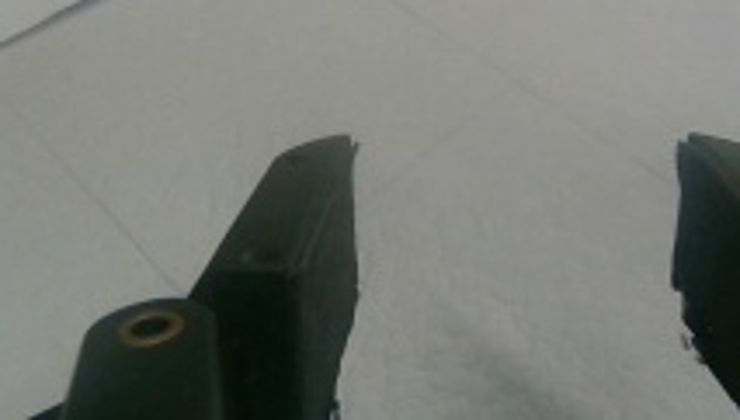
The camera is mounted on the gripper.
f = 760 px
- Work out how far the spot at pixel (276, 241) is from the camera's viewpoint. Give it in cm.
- About 7.7cm
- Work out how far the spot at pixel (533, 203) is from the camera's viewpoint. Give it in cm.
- About 16.2cm
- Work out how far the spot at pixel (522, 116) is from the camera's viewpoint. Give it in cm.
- About 17.7cm
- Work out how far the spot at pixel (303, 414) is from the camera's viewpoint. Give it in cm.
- About 7.6cm
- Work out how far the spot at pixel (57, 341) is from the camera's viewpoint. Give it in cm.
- About 15.0cm
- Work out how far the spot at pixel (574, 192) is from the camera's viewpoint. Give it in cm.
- About 16.3cm
